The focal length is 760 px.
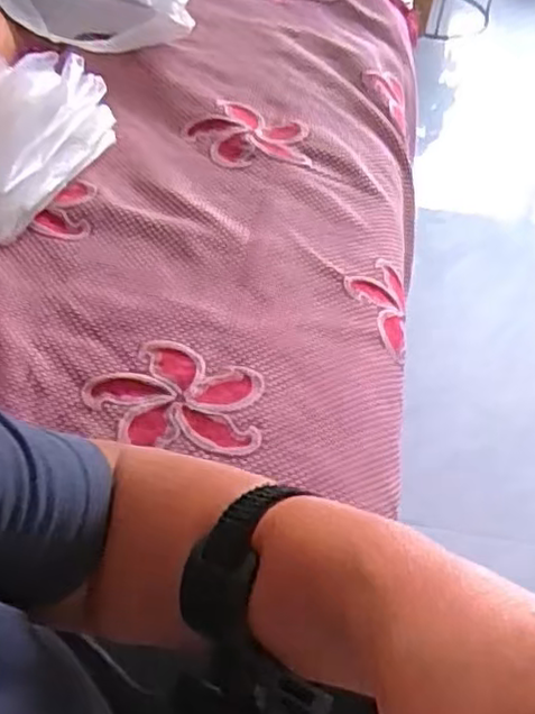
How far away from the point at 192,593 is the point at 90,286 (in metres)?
0.527

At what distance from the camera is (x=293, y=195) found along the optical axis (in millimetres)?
870

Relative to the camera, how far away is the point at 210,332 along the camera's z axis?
730 millimetres

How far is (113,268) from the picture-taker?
0.765 meters

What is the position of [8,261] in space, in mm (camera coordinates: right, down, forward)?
(-259, -95, 764)

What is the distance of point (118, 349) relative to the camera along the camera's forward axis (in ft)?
2.311

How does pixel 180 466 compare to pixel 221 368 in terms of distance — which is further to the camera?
pixel 221 368

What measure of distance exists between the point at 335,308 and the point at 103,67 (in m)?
0.448

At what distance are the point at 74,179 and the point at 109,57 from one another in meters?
0.217

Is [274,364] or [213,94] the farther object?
[213,94]

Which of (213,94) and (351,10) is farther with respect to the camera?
(351,10)

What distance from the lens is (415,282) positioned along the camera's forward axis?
1380mm

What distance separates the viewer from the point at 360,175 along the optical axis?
91.7cm

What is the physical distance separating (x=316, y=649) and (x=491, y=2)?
2.194 metres

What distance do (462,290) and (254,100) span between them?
1.983ft

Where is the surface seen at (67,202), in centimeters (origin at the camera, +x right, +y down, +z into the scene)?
(-21.0, -16.2, 80.8)

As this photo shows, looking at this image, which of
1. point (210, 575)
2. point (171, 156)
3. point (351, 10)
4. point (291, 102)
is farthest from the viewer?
point (351, 10)

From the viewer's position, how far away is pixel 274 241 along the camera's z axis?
2.663 ft

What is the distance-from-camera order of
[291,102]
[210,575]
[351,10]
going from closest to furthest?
[210,575] → [291,102] → [351,10]

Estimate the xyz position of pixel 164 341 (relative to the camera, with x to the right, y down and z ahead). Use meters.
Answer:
(-0.097, -0.014, 0.714)

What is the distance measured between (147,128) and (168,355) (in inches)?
14.08

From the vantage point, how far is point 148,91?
0.947 metres

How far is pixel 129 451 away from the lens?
348mm
